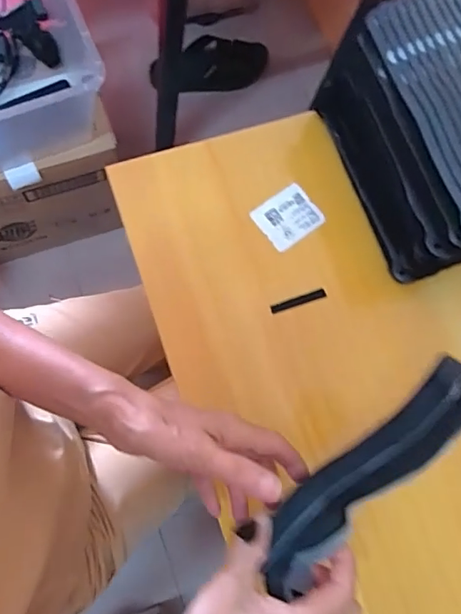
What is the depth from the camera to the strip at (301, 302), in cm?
46.0
